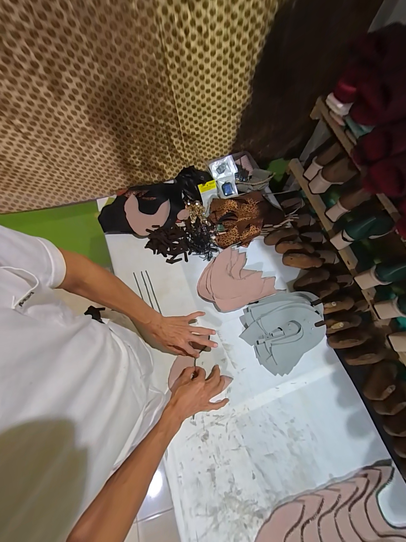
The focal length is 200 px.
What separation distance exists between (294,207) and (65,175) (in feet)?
3.12

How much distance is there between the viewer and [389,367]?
586mm

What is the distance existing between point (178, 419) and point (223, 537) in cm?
30.9

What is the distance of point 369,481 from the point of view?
1.687ft

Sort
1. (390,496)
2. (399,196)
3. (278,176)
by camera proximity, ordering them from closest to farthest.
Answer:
(399,196), (390,496), (278,176)

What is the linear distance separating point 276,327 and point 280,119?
2.674 feet

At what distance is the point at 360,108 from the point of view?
456mm

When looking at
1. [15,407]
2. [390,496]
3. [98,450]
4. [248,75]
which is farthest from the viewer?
[248,75]

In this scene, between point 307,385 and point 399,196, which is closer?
point 399,196

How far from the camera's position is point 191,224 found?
757 mm

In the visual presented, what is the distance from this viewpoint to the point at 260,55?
1.985ft

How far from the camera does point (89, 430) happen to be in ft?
0.77

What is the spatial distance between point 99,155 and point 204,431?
0.98 metres

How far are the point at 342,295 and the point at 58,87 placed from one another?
3.439ft

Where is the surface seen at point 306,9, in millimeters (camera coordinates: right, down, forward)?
(275, -693, 530)

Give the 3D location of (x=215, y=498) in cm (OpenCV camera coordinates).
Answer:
(3.0, 55.9, 49.2)

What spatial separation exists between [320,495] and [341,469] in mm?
83

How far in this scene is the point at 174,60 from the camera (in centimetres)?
56.3

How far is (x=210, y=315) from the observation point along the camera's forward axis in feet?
2.16

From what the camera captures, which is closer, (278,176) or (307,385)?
(307,385)

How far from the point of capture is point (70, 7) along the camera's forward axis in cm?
43.5

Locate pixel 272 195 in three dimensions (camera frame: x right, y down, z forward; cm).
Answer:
(28.7, -31.5, 82.9)
